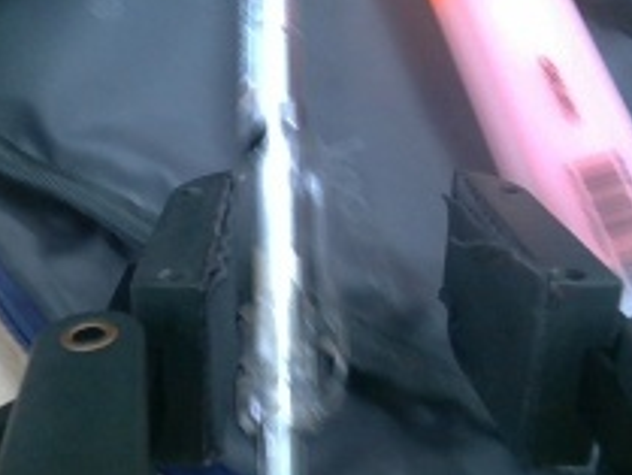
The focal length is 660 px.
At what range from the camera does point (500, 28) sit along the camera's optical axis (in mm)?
121

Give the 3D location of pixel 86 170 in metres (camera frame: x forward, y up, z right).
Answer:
(0.124, 0.013, -0.044)

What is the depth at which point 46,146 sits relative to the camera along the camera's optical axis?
0.409 ft

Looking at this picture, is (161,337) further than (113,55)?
No

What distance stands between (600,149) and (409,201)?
0.035m

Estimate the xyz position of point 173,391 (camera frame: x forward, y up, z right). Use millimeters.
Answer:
(72, -16, -15)

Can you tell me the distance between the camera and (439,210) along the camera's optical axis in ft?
0.426

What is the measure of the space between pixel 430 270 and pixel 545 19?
0.169 feet

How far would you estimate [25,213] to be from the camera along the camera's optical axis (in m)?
0.117

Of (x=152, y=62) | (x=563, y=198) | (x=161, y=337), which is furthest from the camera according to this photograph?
(x=152, y=62)

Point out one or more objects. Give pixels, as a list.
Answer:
- pen (276, 173)

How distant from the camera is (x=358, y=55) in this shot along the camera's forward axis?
0.141m

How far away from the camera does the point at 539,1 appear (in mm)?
123

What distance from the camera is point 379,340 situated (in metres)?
0.116

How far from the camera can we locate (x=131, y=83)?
13.1 centimetres

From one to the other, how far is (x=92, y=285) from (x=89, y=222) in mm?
13

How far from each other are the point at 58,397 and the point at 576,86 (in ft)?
0.329

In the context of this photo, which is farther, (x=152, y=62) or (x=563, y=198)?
(x=152, y=62)
